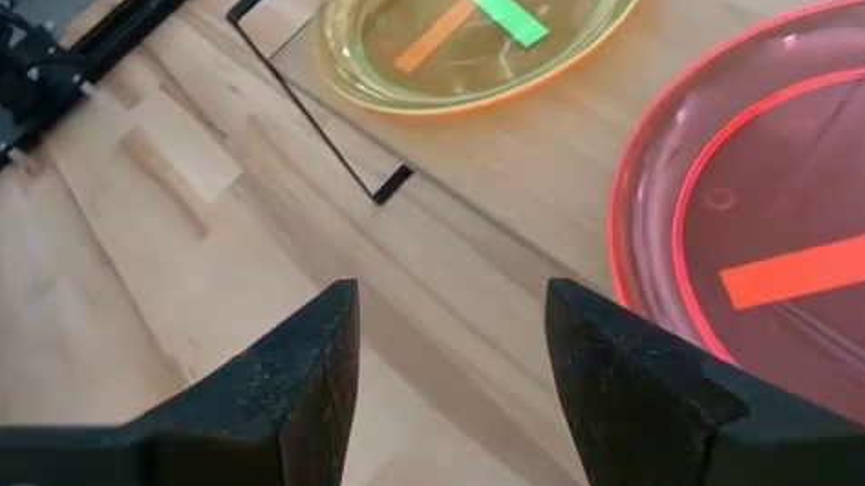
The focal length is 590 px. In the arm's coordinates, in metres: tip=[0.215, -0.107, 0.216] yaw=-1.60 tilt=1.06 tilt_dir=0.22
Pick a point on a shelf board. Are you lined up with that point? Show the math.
Shelf board: pixel (527, 205)
Going straight down, the gripper lands at: (549, 417)
Offset right in the image ≈ 0.003 m
Offset up in the image ≈ 0.072 m
Image right, in the arm's axes = (cos(yaw), sin(yaw)) = (cos(-1.60), sin(-1.60)) = (-0.029, -1.000)
Image up, in the arm's axes = (-sin(yaw), cos(yaw)) = (1.000, -0.029)
Move = offset right × image right + offset up × image up = 0.003 × (-0.029, -1.000) + 0.072 × (1.000, -0.029) = (0.072, -0.005) m
Goal = tip + move = (0.215, -0.107) + (0.072, -0.005) = (0.287, -0.112) m
Distance to move = √(0.072² + (-0.005)²) = 0.072 m
Lined up (within 0.02 m)? 0.072 ≥ 0.02, so no
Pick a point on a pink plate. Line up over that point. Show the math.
Pink plate: pixel (847, 214)
Going straight down, the gripper lands at: (549, 417)
Offset right in the image ≈ 0.090 m
Offset up in the image ≈ 0.044 m
Image right, in the arm's axes = (cos(yaw), sin(yaw)) = (cos(-1.60), sin(-1.60)) = (-0.029, -1.000)
Image up, in the arm's axes = (-sin(yaw), cos(yaw)) = (1.000, -0.029)
Move = offset right × image right + offset up × image up = 0.090 × (-0.029, -1.000) + 0.044 × (1.000, -0.029) = (0.041, -0.091) m
Goal = tip + move = (0.215, -0.107) + (0.041, -0.091) = (0.256, -0.198) m
Distance to move = √(0.041² + (-0.091)²) = 0.100 m
Lined up before the move (within 0.02 m)? 0.100 ≥ 0.02, so no
